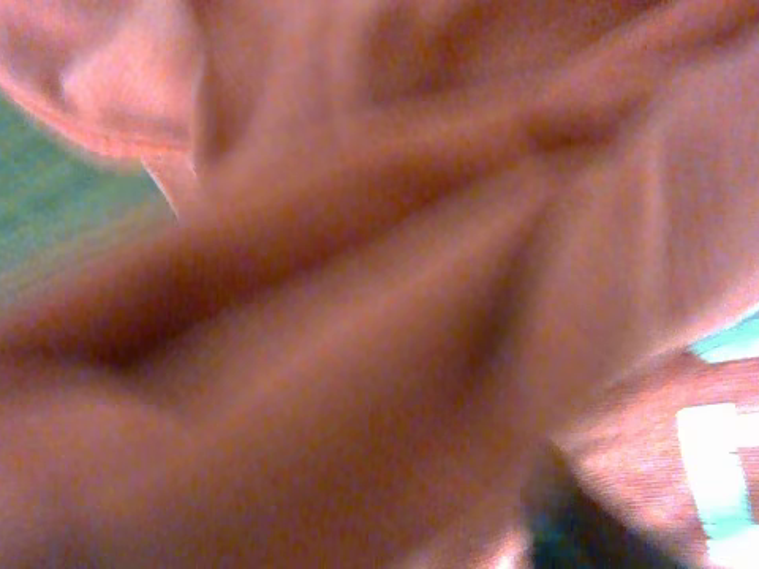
From the current fingertip position, the fabric near (595,136) is reached by moving 4 cm right, 5 cm up and 3 cm forward.
